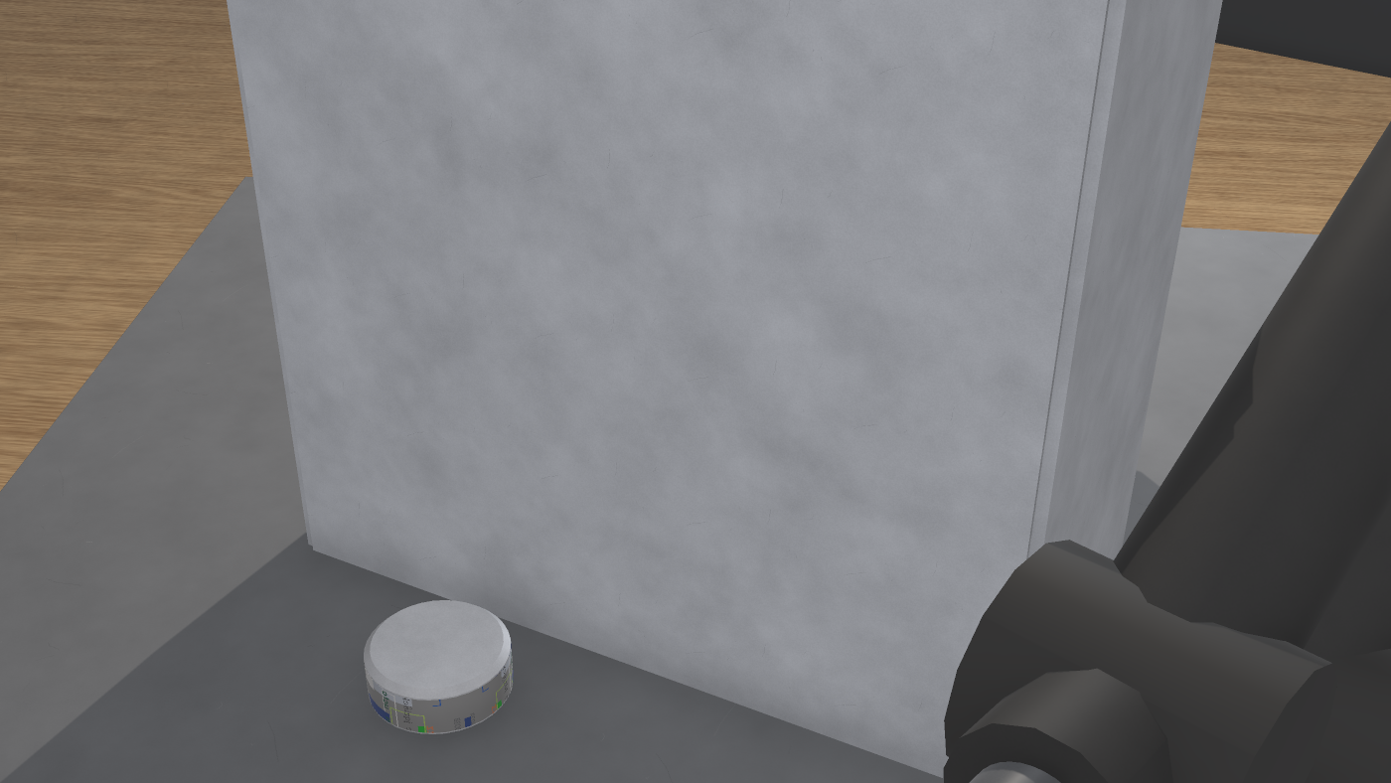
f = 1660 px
direct distance the can seen at (438, 667)–the surface at (344, 511)	15.7 centimeters
sensor-to-can seen at (438, 667) distance	94.7 centimeters
camera range to the surface at (276, 410)	123.2 centimeters
the surface at (938, 108) camera depth	72.8 centimeters
the surface at (845, 303) observed depth	80.1 centimeters
lens-to-surface at (235, 147) distance	344.3 centimeters
viewer distance to the surface at (758, 560)	91.0 centimeters
